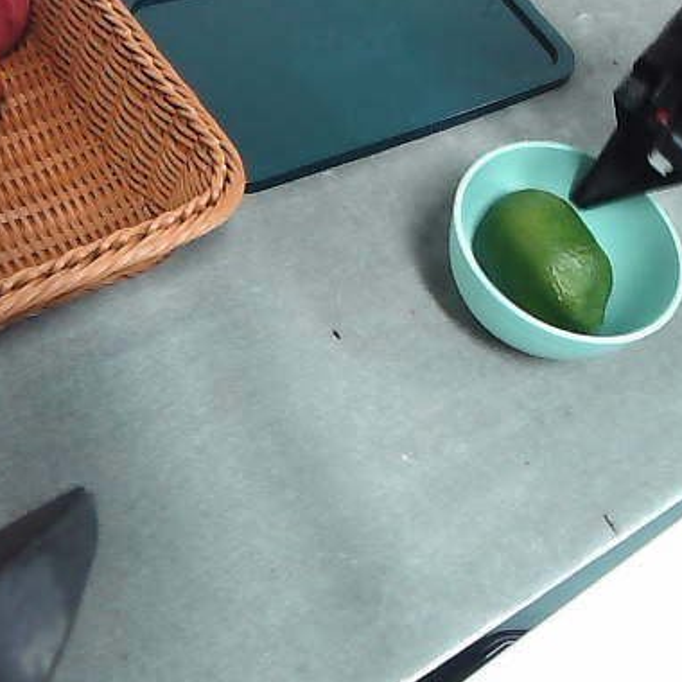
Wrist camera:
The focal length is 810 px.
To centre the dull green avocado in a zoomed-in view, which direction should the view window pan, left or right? right
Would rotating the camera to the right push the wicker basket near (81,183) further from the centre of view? yes
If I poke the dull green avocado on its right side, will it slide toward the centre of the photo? yes
